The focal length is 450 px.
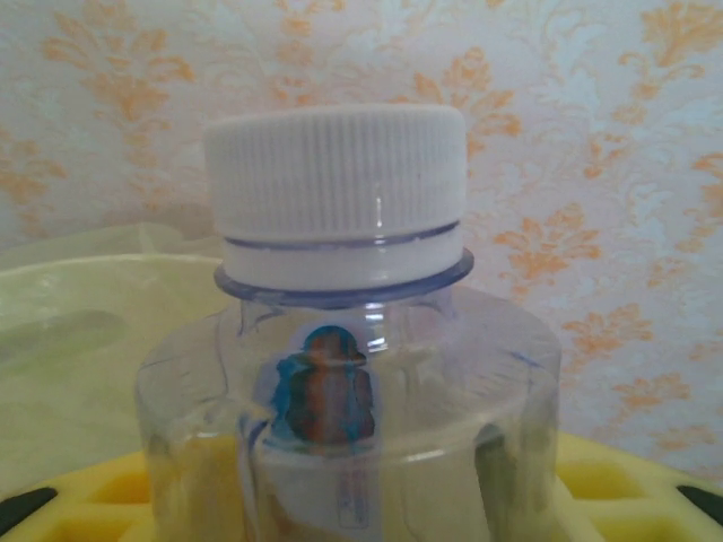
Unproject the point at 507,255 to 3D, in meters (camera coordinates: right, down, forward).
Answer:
(0.084, -0.009, 0.247)

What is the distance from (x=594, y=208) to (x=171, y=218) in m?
0.22

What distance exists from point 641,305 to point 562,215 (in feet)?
0.31

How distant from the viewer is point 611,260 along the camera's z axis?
0.802 ft

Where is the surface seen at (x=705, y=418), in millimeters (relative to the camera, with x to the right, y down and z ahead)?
(284, 119, 358)

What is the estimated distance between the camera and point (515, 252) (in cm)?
24.5

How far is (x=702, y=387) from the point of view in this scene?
0.33 meters

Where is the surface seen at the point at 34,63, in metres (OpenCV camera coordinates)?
(-0.135, -0.087, 0.185)

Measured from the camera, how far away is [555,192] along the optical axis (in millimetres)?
216

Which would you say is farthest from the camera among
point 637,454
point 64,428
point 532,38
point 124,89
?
point 637,454

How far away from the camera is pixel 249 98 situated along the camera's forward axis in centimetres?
19.1

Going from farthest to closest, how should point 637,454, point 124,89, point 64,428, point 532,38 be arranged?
point 637,454 > point 64,428 > point 124,89 > point 532,38

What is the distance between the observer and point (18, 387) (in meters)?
0.19

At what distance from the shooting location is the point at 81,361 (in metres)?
0.20

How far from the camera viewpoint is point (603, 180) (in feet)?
0.69

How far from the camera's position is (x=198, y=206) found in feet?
0.77

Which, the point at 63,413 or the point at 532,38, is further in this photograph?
the point at 63,413

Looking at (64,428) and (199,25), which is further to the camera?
(64,428)

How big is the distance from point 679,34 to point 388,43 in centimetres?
10.8

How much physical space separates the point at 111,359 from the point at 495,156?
20.0 cm

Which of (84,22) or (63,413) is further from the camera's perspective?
(63,413)

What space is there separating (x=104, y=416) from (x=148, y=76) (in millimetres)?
163
